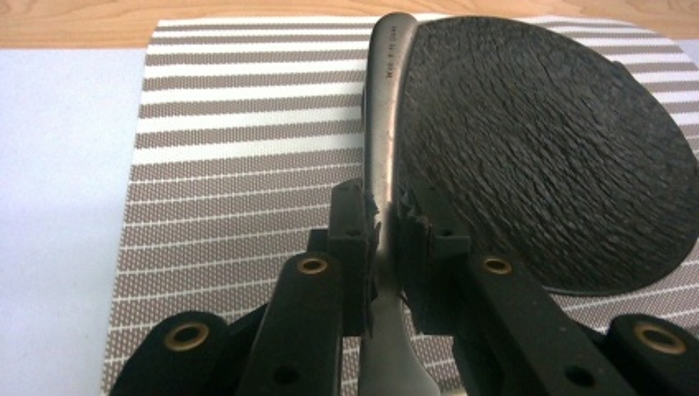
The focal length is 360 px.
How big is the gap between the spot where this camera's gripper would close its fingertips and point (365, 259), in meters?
0.037

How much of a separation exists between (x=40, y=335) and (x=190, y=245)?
0.069 meters

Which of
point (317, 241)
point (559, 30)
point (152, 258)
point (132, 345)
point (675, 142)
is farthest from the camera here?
point (559, 30)

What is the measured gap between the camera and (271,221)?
0.189m

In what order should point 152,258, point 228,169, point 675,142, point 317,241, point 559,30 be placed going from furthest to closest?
point 559,30
point 675,142
point 228,169
point 152,258
point 317,241

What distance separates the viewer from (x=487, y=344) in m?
0.062

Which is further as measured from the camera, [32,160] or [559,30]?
[559,30]

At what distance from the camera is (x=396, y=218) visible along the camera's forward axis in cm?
9.3

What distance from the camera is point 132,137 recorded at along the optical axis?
0.675 feet

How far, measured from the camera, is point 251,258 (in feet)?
0.585

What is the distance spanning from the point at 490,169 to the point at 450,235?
0.493 feet

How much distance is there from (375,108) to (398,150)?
0.017m

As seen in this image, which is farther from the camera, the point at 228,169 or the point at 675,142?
the point at 675,142

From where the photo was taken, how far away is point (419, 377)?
82 millimetres

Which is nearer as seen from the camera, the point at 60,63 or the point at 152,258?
the point at 152,258

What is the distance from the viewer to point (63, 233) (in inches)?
6.83

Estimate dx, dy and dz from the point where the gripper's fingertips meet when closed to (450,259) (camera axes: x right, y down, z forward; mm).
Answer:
(11, 7, -35)

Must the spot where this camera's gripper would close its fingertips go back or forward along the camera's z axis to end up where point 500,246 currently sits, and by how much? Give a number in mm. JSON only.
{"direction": "forward", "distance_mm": 70}

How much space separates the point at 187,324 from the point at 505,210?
18.1 centimetres

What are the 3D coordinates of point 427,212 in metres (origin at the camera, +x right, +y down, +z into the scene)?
(0.019, 0.003, 0.086)

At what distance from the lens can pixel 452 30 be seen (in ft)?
0.839

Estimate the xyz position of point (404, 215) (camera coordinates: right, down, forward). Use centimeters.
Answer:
(1.4, 0.4, 9.1)

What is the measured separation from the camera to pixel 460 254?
7.7cm

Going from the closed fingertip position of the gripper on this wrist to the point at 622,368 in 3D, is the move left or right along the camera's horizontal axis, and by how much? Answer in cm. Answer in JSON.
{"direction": "right", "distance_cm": 3.1}

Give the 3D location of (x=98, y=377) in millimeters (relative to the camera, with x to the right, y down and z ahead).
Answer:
(-103, 74, 146)

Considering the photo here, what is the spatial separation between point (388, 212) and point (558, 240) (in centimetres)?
14.3

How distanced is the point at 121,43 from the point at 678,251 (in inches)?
14.85
